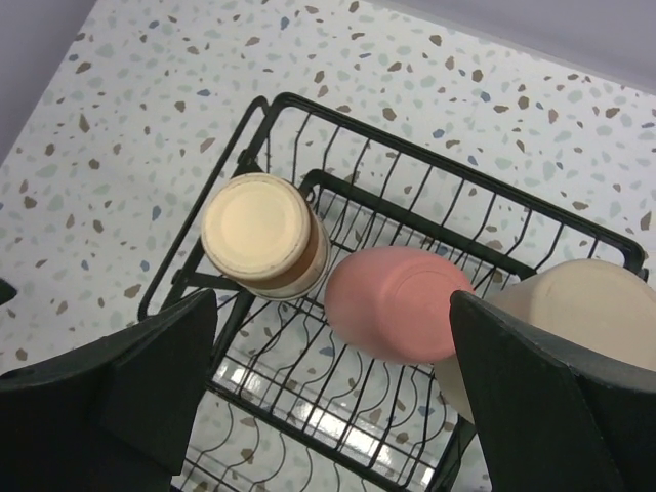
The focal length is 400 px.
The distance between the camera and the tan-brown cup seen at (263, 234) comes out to 9.2 inches.
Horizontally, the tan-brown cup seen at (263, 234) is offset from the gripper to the left.
